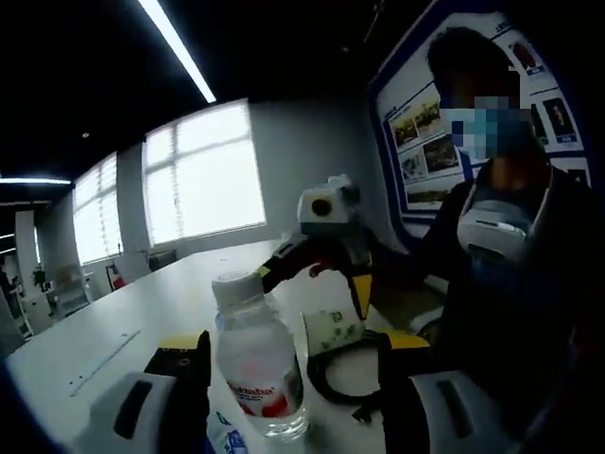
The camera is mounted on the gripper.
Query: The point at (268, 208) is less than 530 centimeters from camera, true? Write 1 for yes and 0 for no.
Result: 1
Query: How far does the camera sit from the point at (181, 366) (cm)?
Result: Approx. 6.2 centimeters
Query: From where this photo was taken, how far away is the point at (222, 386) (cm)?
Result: Approx. 20.6 centimeters
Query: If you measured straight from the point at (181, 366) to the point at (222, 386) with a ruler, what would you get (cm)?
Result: Approx. 21.3 centimeters
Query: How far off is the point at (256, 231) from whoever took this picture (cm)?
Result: Approx. 238.2 centimeters
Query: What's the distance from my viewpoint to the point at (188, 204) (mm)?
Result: Approx. 2325 millimeters
